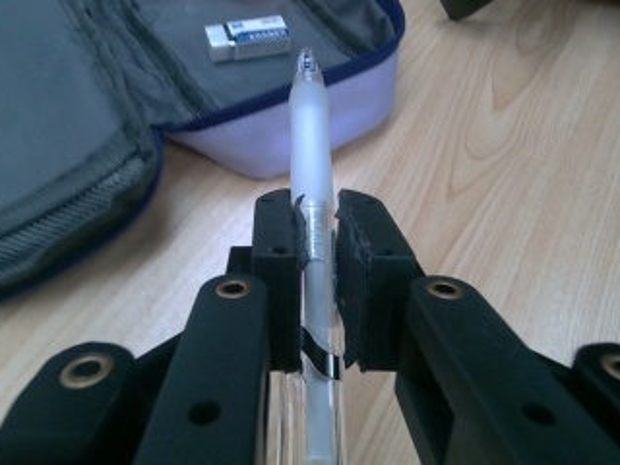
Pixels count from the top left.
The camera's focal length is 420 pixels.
Point to an open pencil case, then give the depth in centimetres. Format: JSON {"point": [24, 126], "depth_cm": 16.6}
At which pixel can you see the frosted white pen, and how far away, in centimetres? Format: JSON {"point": [312, 136], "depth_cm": 11.8}
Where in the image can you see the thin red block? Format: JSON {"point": null}
